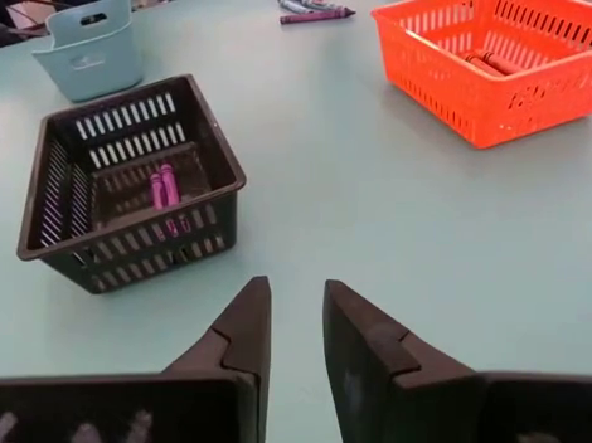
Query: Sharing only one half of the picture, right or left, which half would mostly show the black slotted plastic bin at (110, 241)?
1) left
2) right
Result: 1)
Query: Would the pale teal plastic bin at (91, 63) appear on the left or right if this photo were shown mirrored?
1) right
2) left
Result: 1)
